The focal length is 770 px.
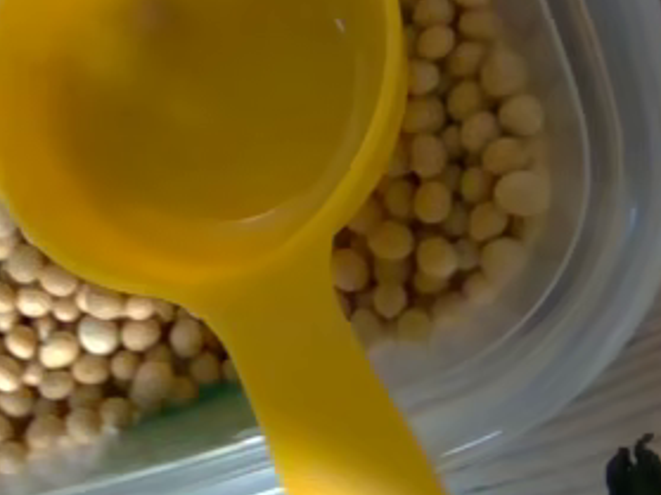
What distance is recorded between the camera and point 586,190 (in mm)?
106

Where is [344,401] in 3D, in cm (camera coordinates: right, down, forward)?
(0.1, 2.0, 9.9)

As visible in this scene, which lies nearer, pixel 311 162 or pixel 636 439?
pixel 311 162

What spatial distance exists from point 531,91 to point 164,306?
70 millimetres

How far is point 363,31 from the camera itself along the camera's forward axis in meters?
0.12

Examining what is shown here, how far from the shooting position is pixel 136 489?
0.392ft

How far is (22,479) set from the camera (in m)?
0.13

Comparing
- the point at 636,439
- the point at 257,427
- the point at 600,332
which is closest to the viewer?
the point at 600,332

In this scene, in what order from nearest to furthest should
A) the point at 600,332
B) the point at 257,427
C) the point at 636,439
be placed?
1. the point at 600,332
2. the point at 257,427
3. the point at 636,439

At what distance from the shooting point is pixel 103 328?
0.441 ft

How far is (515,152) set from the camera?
0.12 m

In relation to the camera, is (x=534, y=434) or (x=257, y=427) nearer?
(x=257, y=427)

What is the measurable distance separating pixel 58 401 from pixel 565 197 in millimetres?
93

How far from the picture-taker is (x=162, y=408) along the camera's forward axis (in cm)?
13.6

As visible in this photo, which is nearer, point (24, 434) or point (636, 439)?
point (24, 434)

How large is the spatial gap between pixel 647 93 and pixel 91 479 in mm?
98

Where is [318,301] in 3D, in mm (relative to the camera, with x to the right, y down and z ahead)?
(-2, 7, 104)

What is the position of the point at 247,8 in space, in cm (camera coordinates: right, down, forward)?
(-1.4, -3.8, 12.4)

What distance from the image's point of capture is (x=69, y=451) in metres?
0.13

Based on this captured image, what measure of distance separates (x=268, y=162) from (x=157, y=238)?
0.02 m

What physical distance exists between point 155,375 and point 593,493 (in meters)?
0.10

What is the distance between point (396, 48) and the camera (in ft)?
0.35

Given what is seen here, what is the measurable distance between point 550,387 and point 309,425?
31 mm
